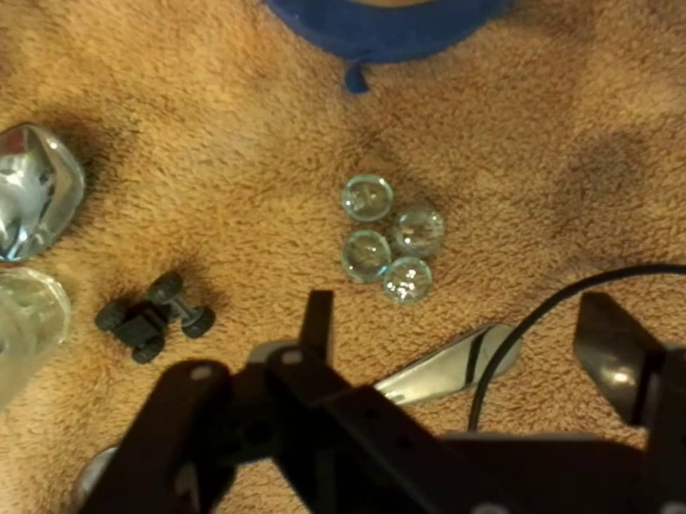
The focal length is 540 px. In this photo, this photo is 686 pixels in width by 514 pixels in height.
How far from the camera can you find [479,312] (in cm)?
21.1

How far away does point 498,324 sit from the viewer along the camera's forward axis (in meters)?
0.212

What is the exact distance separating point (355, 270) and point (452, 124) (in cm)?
6.6

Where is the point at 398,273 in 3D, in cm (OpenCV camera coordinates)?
(2.1, 0.6, 20.5)

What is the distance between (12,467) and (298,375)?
175 mm

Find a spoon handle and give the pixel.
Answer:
(438, 370)

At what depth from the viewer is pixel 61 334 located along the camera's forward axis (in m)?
0.204

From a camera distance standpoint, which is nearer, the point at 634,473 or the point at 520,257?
the point at 634,473

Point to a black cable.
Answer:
(656, 270)

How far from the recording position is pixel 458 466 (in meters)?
0.077

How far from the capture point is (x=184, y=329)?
19.6 cm

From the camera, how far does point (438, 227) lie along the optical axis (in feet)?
0.671

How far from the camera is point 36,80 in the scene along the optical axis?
0.194m

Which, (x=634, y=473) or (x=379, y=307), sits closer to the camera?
(x=634, y=473)

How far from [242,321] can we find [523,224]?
4.54 inches

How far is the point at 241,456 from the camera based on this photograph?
0.116 m

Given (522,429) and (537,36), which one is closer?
(537,36)

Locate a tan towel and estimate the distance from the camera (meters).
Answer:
(196, 118), 0.196 meters

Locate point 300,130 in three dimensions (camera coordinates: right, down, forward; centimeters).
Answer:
(-1.5, -4.6, 19.4)

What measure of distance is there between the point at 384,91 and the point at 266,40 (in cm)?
4.6
